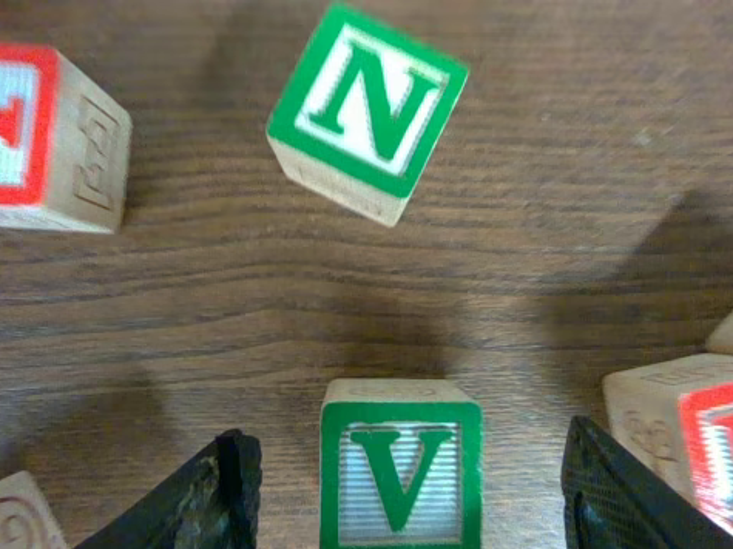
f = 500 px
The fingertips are 1.1 inches off the table.
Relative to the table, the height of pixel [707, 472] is 1.2 inches.
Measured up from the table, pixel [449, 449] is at 1.2 inches.
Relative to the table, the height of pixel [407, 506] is 1.2 inches.
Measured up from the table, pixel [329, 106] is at 1.2 inches.
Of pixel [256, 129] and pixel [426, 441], pixel [426, 441] is higher.
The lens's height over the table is 4.9 inches.
